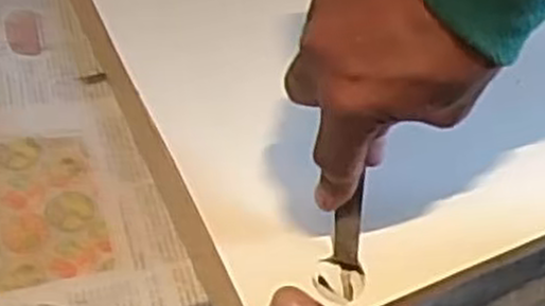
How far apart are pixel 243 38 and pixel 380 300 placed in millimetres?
199

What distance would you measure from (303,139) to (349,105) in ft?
0.479

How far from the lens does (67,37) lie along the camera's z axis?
570mm

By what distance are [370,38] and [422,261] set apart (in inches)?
6.08

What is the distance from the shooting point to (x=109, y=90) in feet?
1.781

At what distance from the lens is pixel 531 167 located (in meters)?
0.498

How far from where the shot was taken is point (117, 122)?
529 mm

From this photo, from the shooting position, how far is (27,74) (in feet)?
1.775

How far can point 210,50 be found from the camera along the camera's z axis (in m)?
0.541

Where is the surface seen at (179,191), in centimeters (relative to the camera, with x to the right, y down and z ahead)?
(-5.3, 2.2, 48.5)

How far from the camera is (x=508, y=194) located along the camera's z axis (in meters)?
0.490

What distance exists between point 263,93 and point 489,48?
20.3 cm

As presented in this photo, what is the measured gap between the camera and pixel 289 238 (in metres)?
0.466

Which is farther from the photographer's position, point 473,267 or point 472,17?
point 473,267

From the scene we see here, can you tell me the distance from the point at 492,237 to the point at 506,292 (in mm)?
96

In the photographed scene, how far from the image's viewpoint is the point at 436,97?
0.362m

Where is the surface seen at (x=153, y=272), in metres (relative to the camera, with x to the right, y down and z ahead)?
(-0.066, 0.065, 0.468)

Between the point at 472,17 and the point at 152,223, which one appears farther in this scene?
the point at 152,223

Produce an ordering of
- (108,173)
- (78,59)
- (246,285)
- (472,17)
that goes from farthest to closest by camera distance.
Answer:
(78,59)
(108,173)
(246,285)
(472,17)

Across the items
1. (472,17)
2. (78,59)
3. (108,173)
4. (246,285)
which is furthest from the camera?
(78,59)

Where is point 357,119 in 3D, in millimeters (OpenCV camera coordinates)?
(38, -15, 371)

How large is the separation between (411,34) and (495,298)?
26.3cm
